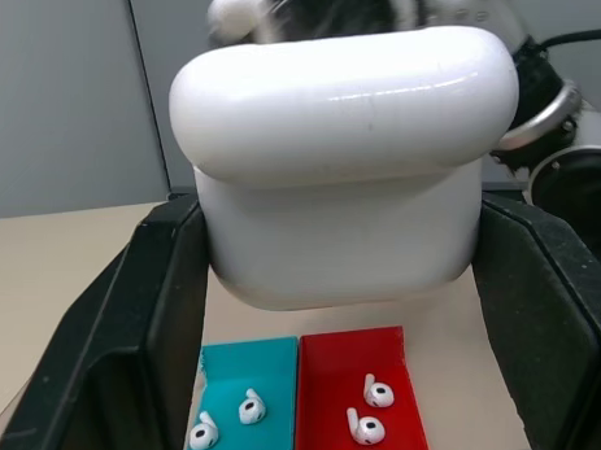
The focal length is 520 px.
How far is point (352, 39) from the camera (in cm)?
8.0
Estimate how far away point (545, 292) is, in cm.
6.9
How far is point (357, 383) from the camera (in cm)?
34.5
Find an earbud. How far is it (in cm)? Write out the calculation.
Position in the image: (366, 431)
Opposite edges: (348, 422), (383, 439)
Size in the image = sqrt((383 - 348)^2 + (439 - 422)^2) = 39 px
Physical size: about 2.3 cm
Distance = focal length * physical size / size in the image = 520 * 2.3 / 39 = 30.7 cm
